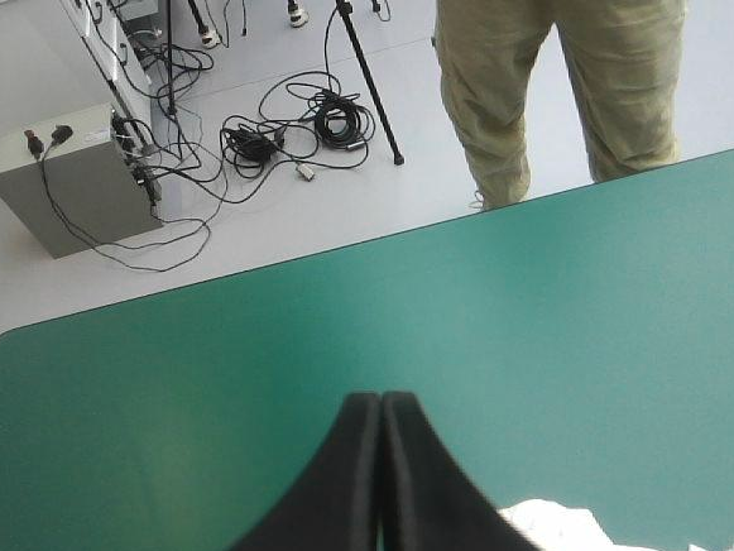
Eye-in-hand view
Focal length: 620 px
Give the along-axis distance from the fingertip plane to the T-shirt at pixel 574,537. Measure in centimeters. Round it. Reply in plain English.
To be level with the T-shirt at pixel 574,537, the gripper must still advance 23 cm.
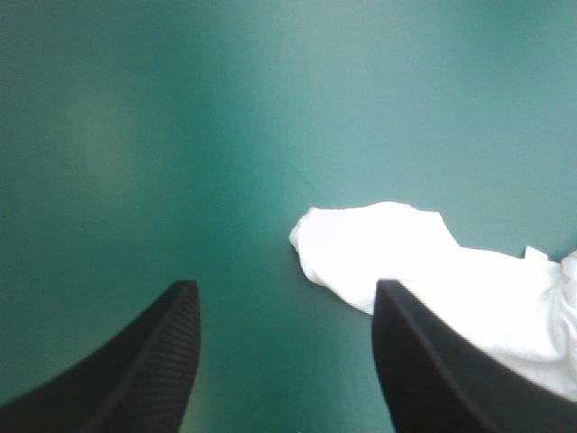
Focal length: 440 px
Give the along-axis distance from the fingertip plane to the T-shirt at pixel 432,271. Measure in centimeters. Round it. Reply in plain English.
To be level with the T-shirt at pixel 432,271, the gripper must still advance 17 cm.
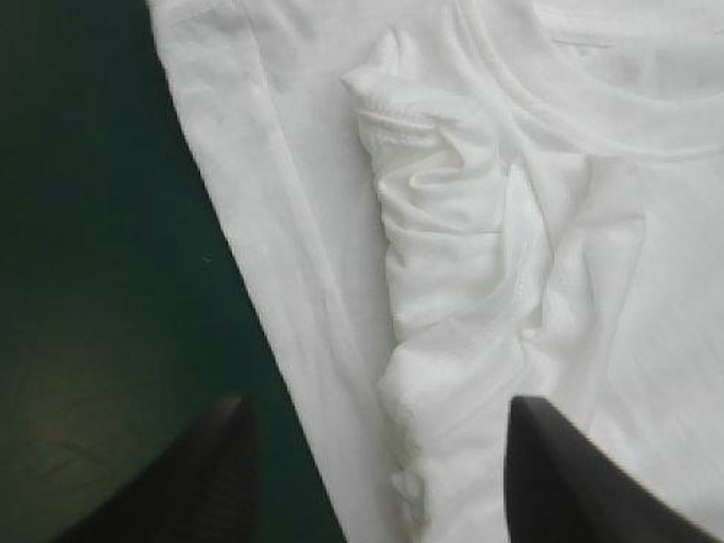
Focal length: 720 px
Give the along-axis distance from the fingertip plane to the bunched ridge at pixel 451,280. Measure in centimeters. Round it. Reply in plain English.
To be level with the bunched ridge at pixel 451,280, the gripper must still advance 14 cm.
